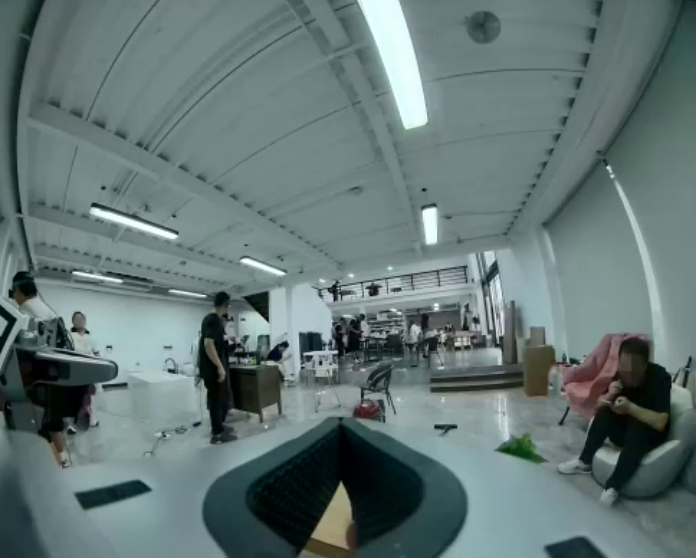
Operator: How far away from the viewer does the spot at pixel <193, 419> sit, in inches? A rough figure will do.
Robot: About 90 in from the camera.
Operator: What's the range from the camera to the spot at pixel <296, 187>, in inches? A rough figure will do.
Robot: Approximately 98 in.
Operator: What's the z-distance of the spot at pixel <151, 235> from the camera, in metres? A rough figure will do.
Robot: That's 2.84 m.
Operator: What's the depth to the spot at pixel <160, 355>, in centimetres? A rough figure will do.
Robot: The camera is 420 cm from the spot at pixel <160, 355>.
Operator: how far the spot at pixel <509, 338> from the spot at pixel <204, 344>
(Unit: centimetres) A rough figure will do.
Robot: Somewhere around 521 cm.
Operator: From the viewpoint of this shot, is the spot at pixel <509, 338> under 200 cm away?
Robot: Nope
